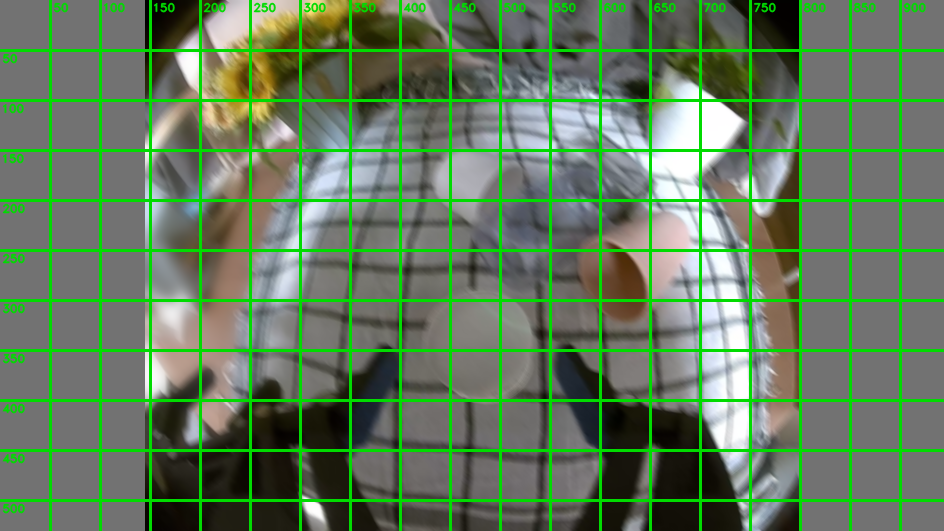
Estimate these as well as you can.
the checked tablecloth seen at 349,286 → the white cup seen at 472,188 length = 149 mm
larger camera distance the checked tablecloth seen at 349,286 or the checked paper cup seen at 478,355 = The checked tablecloth
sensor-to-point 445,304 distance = 119 mm
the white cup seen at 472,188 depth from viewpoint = 191 mm
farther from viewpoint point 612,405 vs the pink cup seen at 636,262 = The pink cup seen at 636,262
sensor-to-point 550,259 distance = 176 mm
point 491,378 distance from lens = 105 mm
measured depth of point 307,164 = 317 mm
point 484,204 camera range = 192 mm
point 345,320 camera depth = 213 mm
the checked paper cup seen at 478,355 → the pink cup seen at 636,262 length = 117 mm
